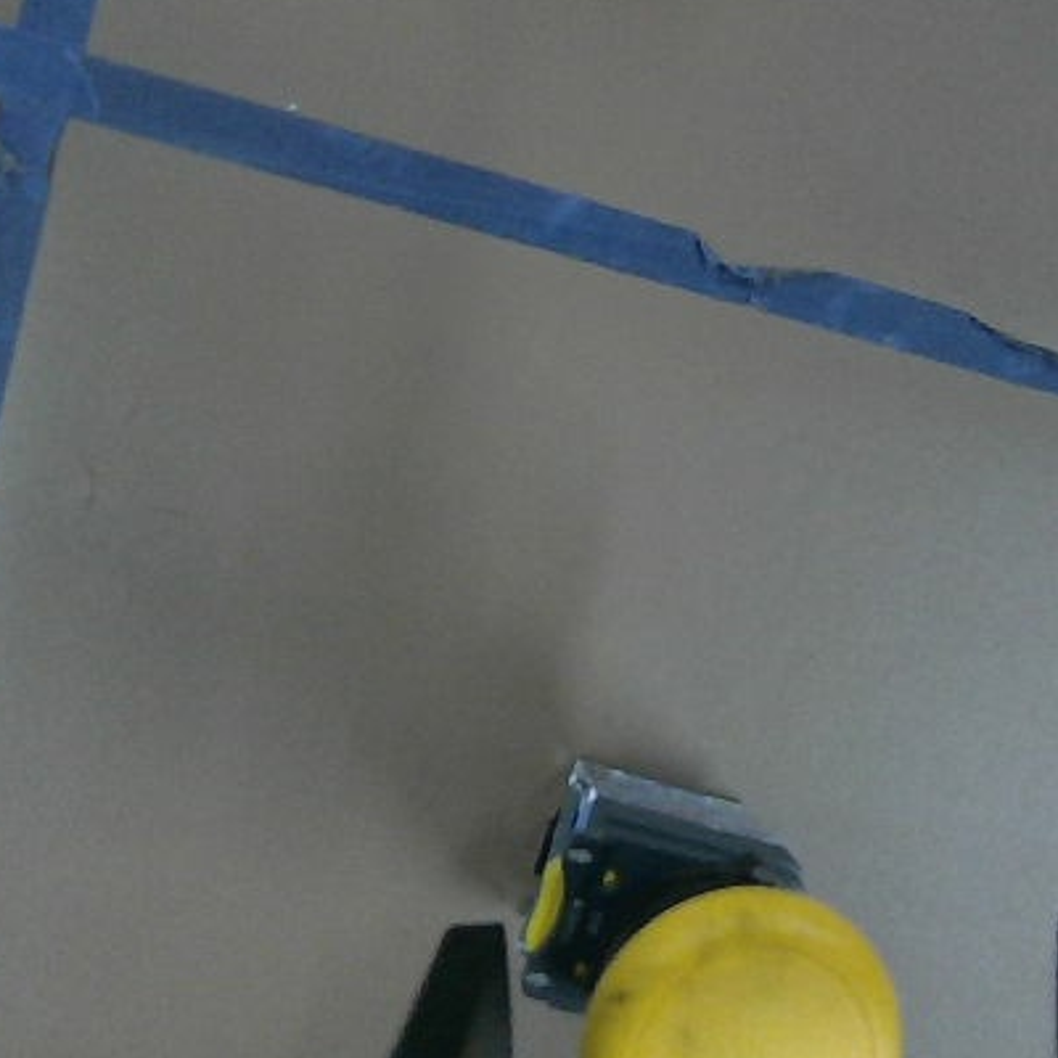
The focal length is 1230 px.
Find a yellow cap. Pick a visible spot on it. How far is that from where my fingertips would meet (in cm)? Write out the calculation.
Where the fingertips would meet: at (778, 974), depth ~ 16.0 cm
Yellow cap: at (744, 1019), depth ~ 13.8 cm
Ahead = object depth - fingertip depth = 13.8 - 16.0 = -2.2 cm
Right of the fingertips ~ -0.5 cm
Down from the fingertips ~ -0.3 cm
Distance = sqrt(ahead**2 + right**2 + down**2) = sqrt((-2.2)**2 + (-0.5)**2 + (-0.3)**2) = 2.3 cm
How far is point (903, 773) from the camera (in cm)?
22.3
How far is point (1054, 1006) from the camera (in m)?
0.233
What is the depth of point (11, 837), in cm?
19.3
